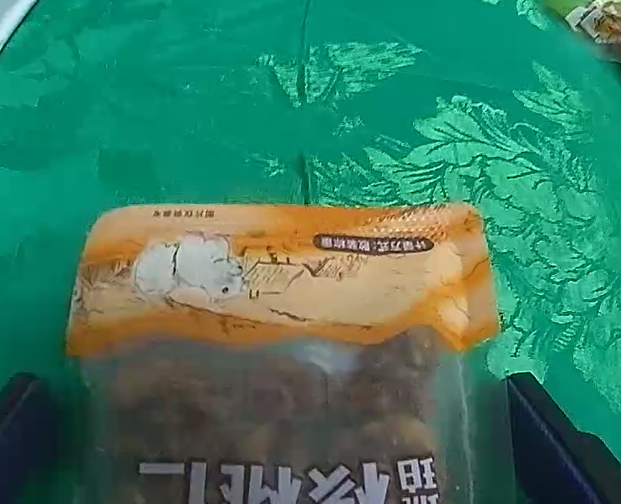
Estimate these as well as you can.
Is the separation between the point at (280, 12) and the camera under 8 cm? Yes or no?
no

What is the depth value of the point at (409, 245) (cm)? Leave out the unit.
12.5

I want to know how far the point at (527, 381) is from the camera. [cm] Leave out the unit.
10.3

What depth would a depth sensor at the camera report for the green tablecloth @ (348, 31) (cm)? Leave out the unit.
19.0

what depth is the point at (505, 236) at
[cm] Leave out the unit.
14.1

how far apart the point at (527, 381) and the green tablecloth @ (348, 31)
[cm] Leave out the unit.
14.8

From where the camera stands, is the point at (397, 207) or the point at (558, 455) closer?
point at (558, 455)

